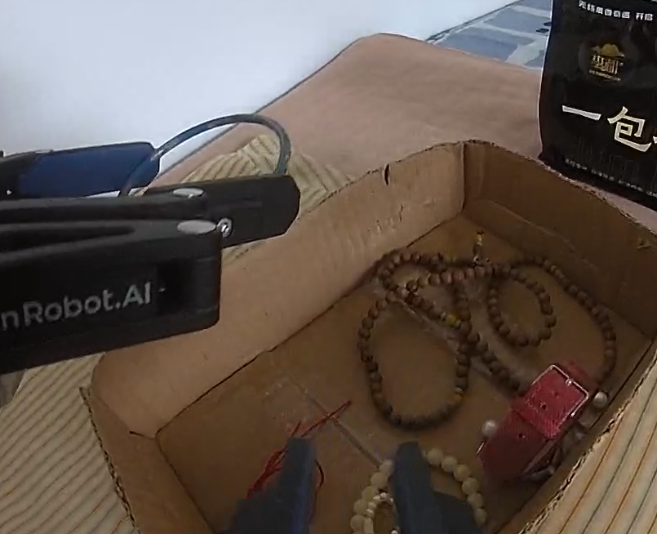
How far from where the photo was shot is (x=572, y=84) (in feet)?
1.065

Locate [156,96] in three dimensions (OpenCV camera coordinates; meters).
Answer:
(-0.164, -0.165, 0.442)

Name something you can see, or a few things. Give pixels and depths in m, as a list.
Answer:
- red watch strap (541, 411): 0.167 m

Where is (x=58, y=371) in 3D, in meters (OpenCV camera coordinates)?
(-0.185, 0.066, 0.302)

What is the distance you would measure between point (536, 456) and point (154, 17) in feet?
1.487

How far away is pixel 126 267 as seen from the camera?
0.078 m

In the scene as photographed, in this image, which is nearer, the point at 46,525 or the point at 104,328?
the point at 104,328

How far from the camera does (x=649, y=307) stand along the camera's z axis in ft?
0.756

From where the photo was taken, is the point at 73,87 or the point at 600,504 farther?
the point at 73,87

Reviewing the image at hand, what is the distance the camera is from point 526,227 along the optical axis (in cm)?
29.0

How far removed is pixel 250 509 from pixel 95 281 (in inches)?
1.95

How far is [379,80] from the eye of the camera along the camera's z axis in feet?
1.734

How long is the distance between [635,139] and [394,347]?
0.786ft

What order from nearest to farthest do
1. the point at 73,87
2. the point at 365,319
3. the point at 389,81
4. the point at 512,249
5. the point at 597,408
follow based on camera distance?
the point at 597,408 < the point at 365,319 < the point at 512,249 < the point at 73,87 < the point at 389,81

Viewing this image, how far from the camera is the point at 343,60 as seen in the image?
56.6 cm

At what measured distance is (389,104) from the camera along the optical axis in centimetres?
48.5

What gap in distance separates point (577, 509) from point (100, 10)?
48.8 centimetres

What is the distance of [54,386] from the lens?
0.292 m
